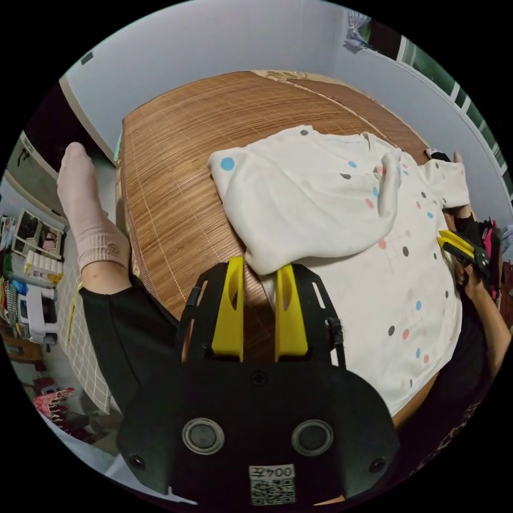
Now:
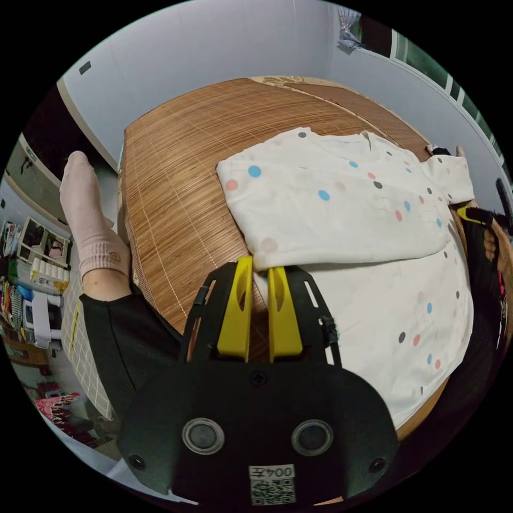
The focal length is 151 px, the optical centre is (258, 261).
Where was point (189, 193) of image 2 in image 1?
[192, 186]
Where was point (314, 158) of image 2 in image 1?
[315, 156]
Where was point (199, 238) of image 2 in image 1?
[202, 231]
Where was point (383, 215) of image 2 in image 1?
[378, 215]
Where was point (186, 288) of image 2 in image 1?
[189, 279]
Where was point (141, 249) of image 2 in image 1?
[143, 240]
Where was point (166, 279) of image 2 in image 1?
[169, 270]
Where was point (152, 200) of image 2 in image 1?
[153, 191]
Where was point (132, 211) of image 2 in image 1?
[132, 202]
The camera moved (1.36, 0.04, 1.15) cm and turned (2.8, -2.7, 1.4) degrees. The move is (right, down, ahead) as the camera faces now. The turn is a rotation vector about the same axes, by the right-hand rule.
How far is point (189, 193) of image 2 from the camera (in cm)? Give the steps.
Match in image 1: (192, 186)
Lens distortion: too large to triangulate
Depth: about 27.8 cm
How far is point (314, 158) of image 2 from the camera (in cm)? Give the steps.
Match in image 1: (315, 156)
Lens distortion: too large to triangulate
Depth: about 28.6 cm
